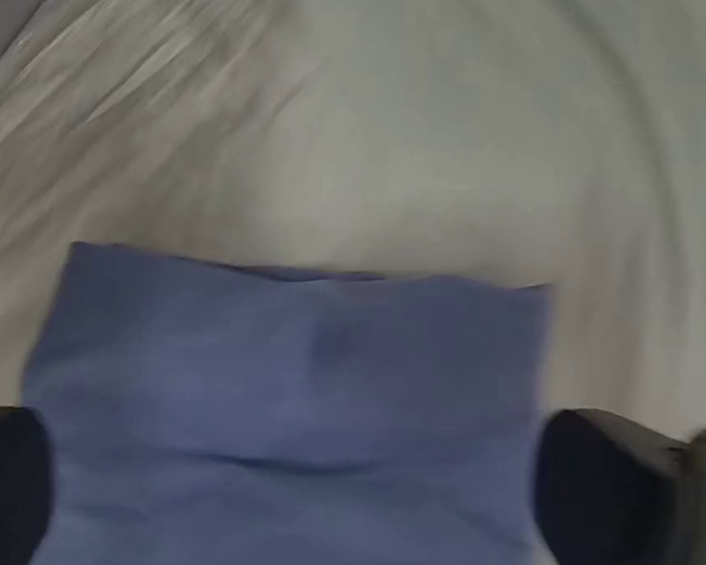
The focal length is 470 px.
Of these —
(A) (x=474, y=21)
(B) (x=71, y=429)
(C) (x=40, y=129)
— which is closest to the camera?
(B) (x=71, y=429)

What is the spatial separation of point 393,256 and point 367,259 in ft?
0.049

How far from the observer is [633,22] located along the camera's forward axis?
14.04 inches

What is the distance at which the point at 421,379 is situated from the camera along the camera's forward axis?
23.2 centimetres

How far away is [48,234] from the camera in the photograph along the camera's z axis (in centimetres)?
23.6

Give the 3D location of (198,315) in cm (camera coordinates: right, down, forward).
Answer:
(-7.6, 1.8, 22.5)

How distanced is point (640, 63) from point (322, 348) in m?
0.364

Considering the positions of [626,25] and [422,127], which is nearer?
[422,127]

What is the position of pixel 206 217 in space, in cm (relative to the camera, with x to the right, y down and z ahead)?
(-8.2, -3.5, 25.2)

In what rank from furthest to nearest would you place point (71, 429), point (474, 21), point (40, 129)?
point (474, 21) → point (40, 129) → point (71, 429)

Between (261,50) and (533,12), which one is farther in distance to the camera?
(533,12)

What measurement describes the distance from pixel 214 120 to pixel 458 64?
0.178 metres

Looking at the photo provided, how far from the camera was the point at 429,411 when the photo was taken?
0.227 meters

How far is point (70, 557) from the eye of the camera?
0.183 meters

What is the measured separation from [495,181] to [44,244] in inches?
10.88

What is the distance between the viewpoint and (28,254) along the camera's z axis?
23.1 centimetres

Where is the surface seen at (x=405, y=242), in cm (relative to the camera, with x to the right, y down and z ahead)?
(2.9, -2.2, 26.2)

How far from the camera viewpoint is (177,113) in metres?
0.271

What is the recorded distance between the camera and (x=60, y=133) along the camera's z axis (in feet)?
0.844

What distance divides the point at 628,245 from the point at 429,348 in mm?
158

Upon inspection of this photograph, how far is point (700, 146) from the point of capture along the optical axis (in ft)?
1.042

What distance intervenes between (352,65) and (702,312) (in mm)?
300

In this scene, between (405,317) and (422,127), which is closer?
(405,317)
